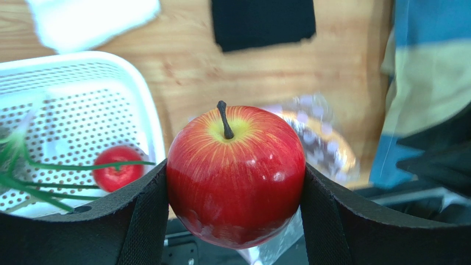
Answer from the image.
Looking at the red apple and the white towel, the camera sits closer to the red apple.
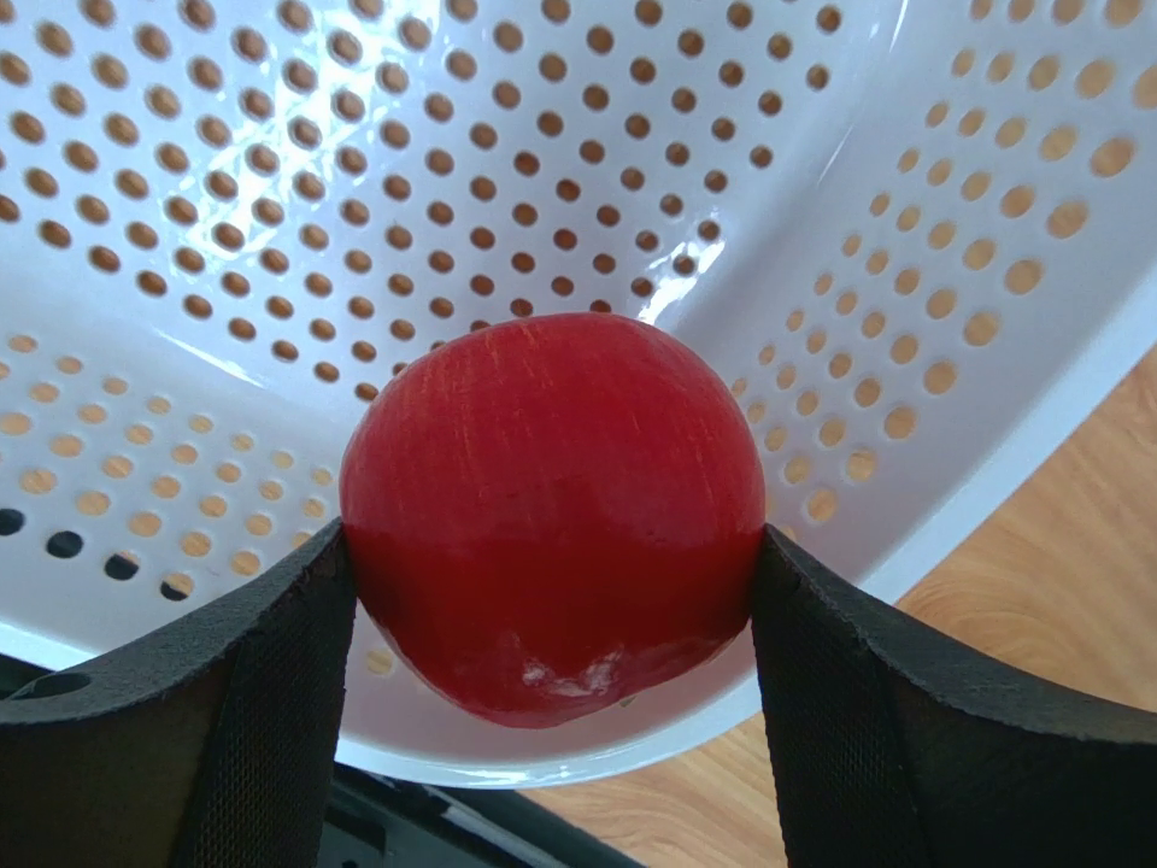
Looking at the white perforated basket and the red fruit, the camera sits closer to the red fruit.
